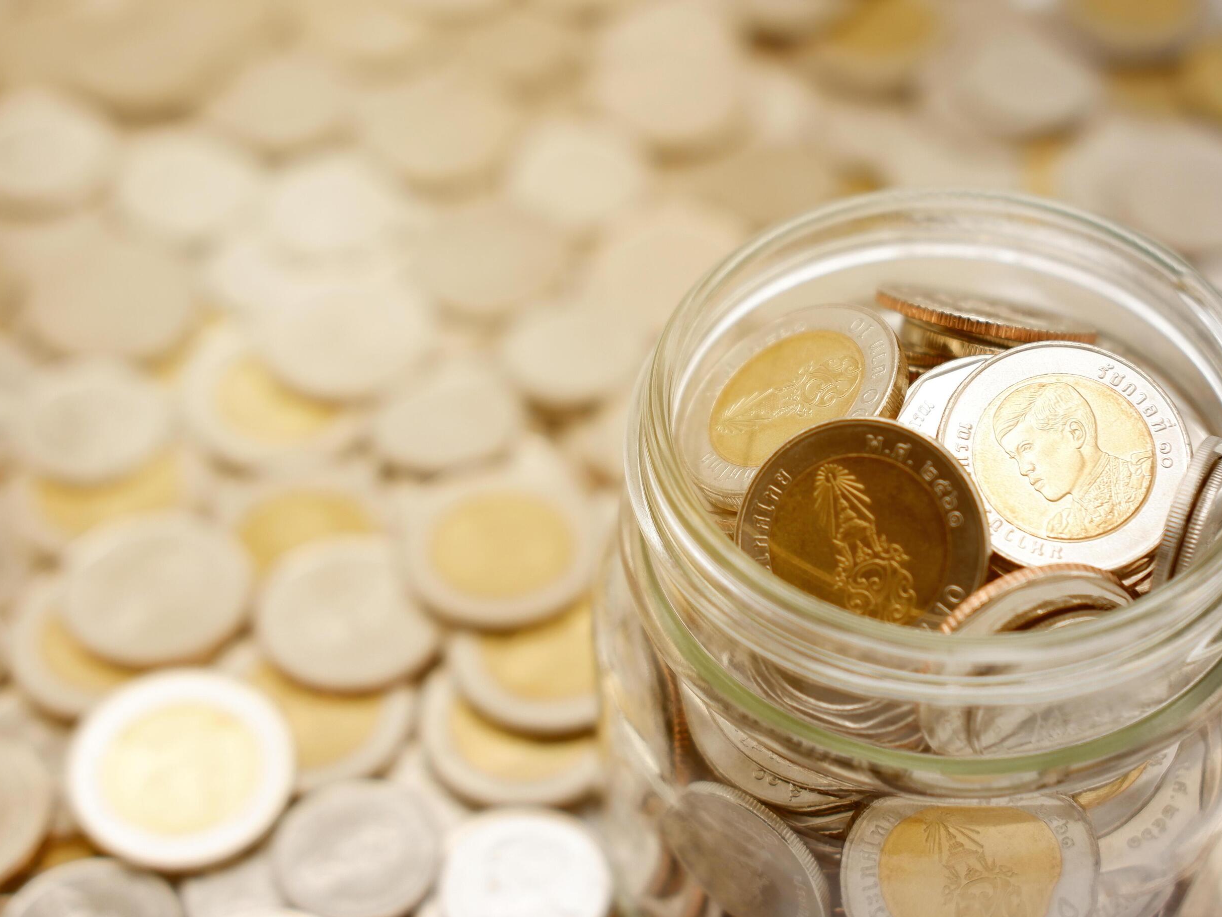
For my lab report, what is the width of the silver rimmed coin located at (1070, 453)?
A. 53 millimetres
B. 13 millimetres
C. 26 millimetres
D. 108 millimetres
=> C
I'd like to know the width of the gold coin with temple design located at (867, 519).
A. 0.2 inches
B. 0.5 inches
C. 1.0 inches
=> C
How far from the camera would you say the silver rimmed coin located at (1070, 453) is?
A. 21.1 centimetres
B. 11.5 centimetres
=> A
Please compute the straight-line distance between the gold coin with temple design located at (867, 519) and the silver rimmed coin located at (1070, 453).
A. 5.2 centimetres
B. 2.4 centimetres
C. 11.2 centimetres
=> B
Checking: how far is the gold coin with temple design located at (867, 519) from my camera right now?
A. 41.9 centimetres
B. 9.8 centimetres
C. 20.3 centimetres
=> C
